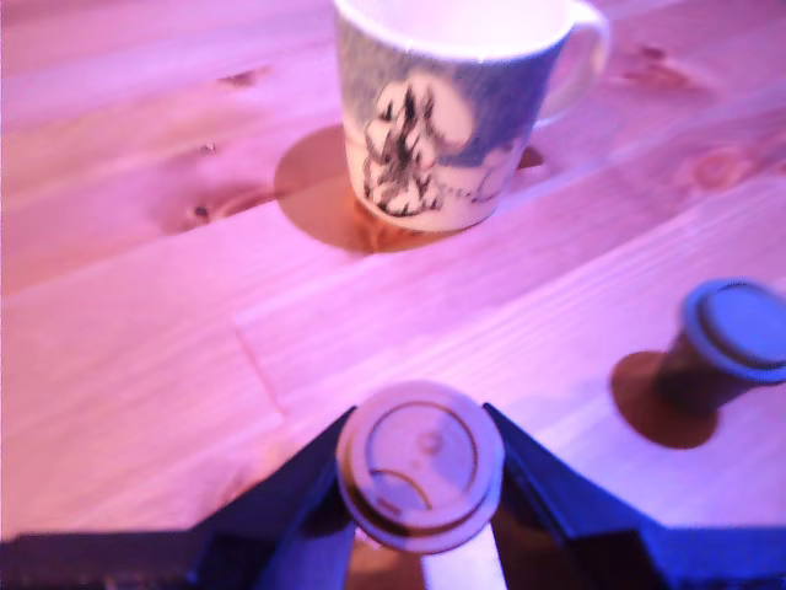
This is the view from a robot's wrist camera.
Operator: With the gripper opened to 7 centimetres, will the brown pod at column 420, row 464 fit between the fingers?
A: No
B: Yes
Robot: B
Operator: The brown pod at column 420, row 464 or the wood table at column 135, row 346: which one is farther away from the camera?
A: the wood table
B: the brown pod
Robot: A
